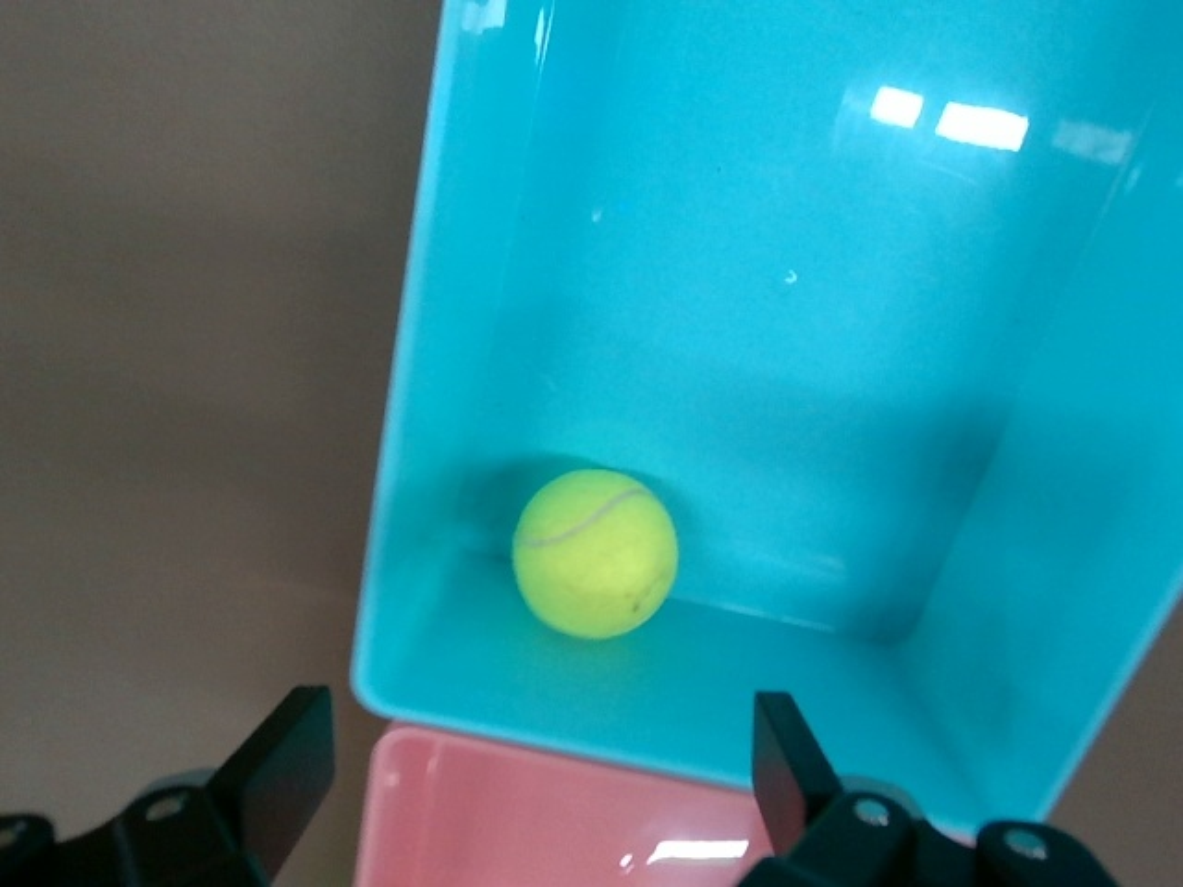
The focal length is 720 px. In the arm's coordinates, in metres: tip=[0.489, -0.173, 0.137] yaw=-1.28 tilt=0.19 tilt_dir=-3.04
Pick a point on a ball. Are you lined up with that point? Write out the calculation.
Ball: pixel (592, 551)
Spot straight below the gripper: (574, 515)
Gap right in the image ~ 0.007 m
Gap up in the image ~ -0.012 m
Image right, in the arm's axes = (cos(yaw), sin(yaw)) = (cos(-1.28), sin(-1.28)) = (0.287, -0.958)
Image up, in the arm's axes = (-sin(yaw), cos(yaw)) = (0.958, 0.287)
Move = gap right * image right + gap up * image up = 0.007 * (0.287, -0.958) + (-0.012) * (0.958, 0.287) = (-0.009, -0.010) m
New position = tip + move = (0.489, -0.173) + (-0.009, -0.010) = (0.480, -0.183) m
Distance to move = sqrt((-0.009)**2 + (-0.010)**2) = 0.013 m
Lined up (within 0.02 m)? 0.013 < 0.02, so yes
